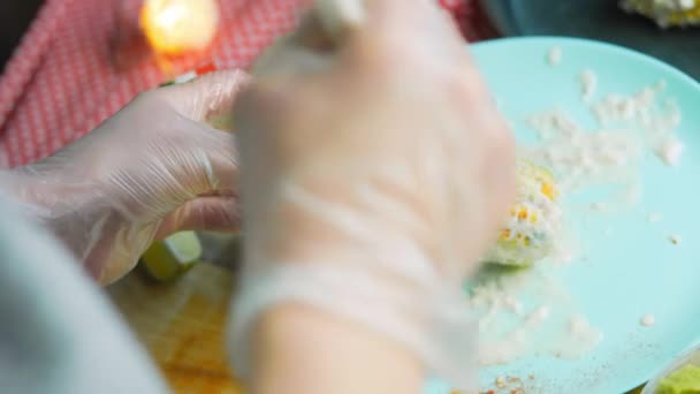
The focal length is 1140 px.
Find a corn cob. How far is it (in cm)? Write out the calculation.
Location: (529, 219)
Endpoints: (516, 265), (543, 168)
Span in the image = √((543 − 516)² + (265 − 168)²) = 101 px
Actual span ≈ 5.5 cm
Distance = focal length × actual span / span in the image = 1140 × 5.5 / 101 = 62.1 cm
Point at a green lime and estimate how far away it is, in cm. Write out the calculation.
Location: (172, 256)
Endpoints: (146, 270), (198, 241)
Span in the image = √((198 − 146)² + (270 − 241)²) = 60 px
Actual span ≈ 3.5 cm
Distance = focal length × actual span / span in the image = 1140 × 3.5 / 60 = 66.5 cm
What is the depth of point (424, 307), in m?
0.43
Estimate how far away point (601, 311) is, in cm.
62.1
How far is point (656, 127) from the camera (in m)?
0.68
